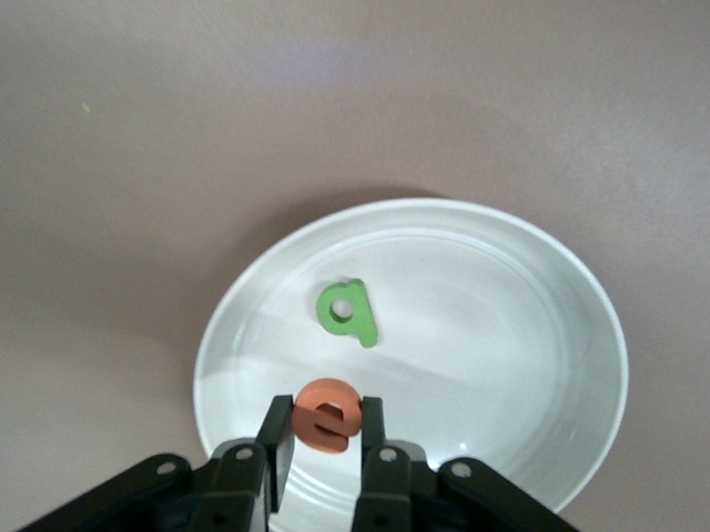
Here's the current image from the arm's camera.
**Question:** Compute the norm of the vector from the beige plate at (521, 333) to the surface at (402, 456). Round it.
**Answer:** 4 inches

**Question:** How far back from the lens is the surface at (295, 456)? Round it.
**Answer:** 9 inches

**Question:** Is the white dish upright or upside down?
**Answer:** Upright

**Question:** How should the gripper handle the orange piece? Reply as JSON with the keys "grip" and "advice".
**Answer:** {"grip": "gentle pinch from both sides", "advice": "Keep the fingers level and close them lightly so the small piece doesn't twist or slip out."}

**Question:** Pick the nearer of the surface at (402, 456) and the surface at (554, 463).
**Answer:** the surface at (402, 456)

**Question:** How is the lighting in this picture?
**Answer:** Dim and uneven, with soft shadows

